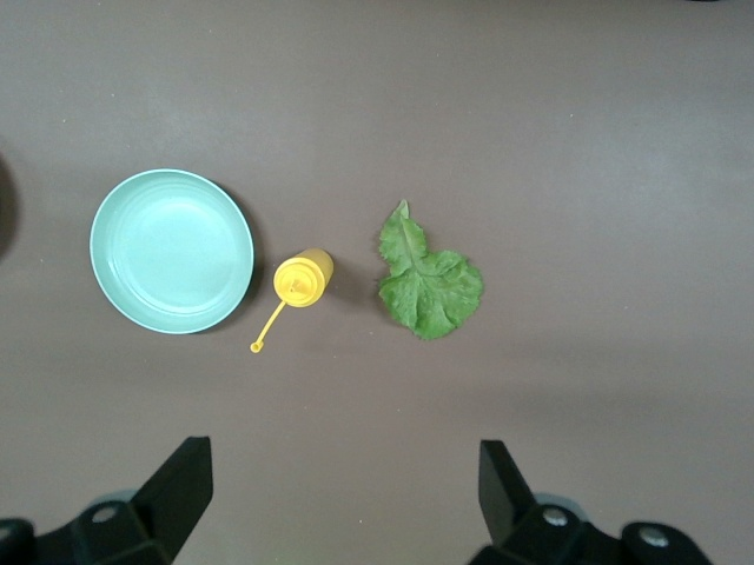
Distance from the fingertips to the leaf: 407 millimeters.
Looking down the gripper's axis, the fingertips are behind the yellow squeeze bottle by 262 millimeters.
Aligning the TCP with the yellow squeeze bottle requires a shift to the left.
